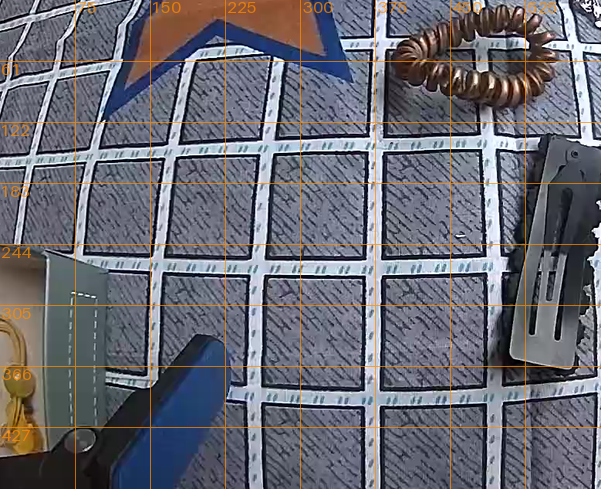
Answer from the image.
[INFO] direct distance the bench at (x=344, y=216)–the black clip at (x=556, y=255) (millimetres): 74
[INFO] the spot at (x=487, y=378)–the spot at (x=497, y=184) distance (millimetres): 67
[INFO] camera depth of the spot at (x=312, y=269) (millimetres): 161
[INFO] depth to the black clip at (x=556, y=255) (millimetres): 142
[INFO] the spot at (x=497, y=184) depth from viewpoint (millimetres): 153
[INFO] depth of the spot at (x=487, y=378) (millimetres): 143
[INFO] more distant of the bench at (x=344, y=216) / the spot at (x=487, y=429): bench at (x=344, y=216)
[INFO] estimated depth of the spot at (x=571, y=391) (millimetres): 135
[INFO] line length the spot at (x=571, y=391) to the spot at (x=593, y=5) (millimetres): 160
